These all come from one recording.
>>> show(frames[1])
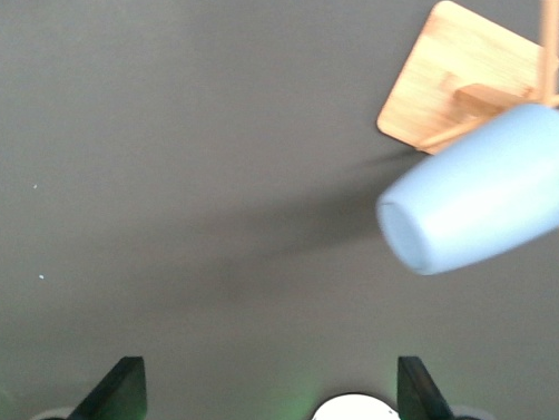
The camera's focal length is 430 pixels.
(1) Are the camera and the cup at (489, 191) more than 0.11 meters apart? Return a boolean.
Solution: True
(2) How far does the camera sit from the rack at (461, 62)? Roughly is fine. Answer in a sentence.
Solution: Measured from the camera, the rack at (461, 62) is 0.49 meters away.
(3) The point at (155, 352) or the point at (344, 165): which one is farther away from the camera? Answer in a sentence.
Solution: Of the pair the point at (155, 352) and the point at (344, 165), the one farther out is the point at (155, 352).
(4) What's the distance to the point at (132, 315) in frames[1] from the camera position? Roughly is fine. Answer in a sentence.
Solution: Along the camera's viewing axis, the point at (132, 315) in frames[1] is 0.68 meters out.
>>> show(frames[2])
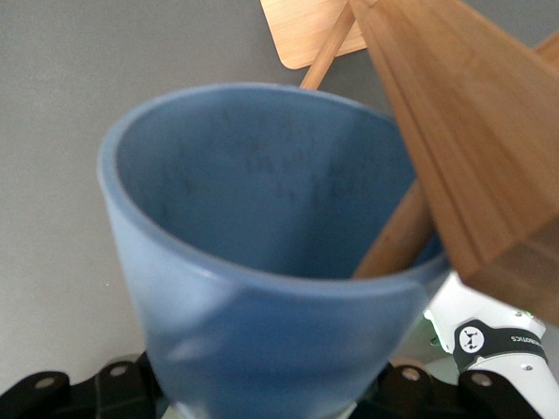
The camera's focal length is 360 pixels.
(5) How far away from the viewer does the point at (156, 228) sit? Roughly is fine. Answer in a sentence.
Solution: In this image, the depth of the point at (156, 228) is roughly 0.08 meters.
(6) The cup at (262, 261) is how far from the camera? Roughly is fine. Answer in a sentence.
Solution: The cup at (262, 261) sits 0.17 meters from the camera.
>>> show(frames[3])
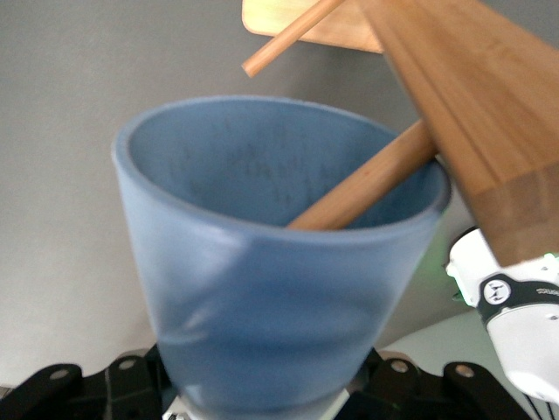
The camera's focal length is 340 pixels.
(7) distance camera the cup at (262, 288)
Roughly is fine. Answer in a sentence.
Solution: Measured from the camera, the cup at (262, 288) is 0.08 meters away.
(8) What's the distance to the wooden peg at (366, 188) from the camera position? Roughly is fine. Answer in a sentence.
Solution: Relative to the camera, the wooden peg at (366, 188) sits at a depth of 0.10 meters.
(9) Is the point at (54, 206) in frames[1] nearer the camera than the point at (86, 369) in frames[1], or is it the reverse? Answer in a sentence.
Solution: Depth-wise, of the point at (54, 206) in frames[1] and the point at (86, 369) in frames[1], the nearer is the point at (54, 206) in frames[1].
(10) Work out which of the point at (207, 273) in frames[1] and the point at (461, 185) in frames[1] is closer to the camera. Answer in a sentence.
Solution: Between the point at (461, 185) in frames[1] and the point at (207, 273) in frames[1], the nearer to the camera turns out to be the point at (461, 185) in frames[1].
